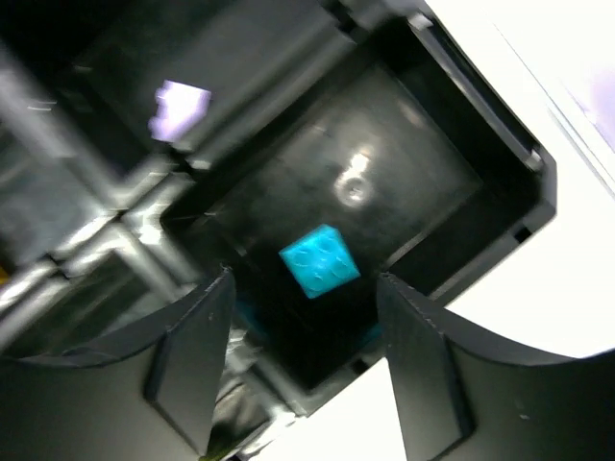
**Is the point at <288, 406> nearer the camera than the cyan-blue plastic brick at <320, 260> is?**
Yes

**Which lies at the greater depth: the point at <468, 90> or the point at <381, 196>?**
The point at <381, 196>

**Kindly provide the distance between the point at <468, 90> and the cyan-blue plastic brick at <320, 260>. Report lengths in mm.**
About 116mm

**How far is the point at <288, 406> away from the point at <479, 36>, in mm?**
About 241mm

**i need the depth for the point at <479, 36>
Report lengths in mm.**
About 235mm

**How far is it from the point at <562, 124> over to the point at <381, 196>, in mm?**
About 128mm

